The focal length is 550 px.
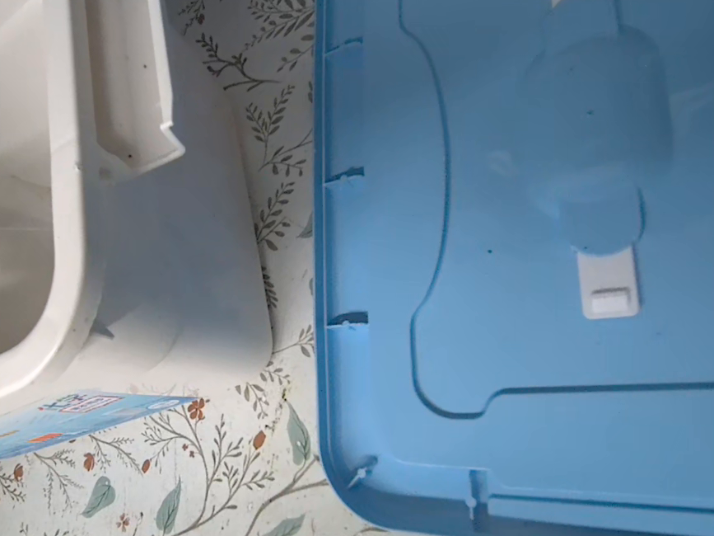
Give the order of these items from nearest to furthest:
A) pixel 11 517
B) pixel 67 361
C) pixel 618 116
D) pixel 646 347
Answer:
1. pixel 67 361
2. pixel 646 347
3. pixel 618 116
4. pixel 11 517

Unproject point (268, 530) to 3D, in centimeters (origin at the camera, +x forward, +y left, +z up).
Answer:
(28.5, 4.7, -13.2)

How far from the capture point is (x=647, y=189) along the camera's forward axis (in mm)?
266

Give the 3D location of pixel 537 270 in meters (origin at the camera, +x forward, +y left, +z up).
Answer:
(0.271, -0.073, -0.003)

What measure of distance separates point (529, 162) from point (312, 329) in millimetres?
126

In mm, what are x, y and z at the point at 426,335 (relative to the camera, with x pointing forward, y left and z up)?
(280, -29, -31)

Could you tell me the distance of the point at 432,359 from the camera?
27.6 cm

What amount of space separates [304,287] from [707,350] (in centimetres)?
17.2

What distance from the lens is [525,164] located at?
0.936 ft

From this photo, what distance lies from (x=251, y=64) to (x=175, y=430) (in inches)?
8.95

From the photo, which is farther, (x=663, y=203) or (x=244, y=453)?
(x=244, y=453)

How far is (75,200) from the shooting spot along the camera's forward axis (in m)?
0.153

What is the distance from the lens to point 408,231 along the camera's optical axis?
297mm

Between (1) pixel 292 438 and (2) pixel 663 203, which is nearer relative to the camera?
(2) pixel 663 203

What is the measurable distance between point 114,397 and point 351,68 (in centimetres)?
21.6

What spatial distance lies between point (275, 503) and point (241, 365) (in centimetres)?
7.4

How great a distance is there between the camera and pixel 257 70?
370 mm

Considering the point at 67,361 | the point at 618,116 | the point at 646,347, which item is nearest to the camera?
the point at 67,361

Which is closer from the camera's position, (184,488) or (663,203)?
(663,203)

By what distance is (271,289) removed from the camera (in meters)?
0.323

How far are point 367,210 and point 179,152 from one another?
13.6 centimetres

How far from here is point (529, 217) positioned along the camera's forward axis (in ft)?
0.913

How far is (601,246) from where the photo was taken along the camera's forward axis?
0.264 metres
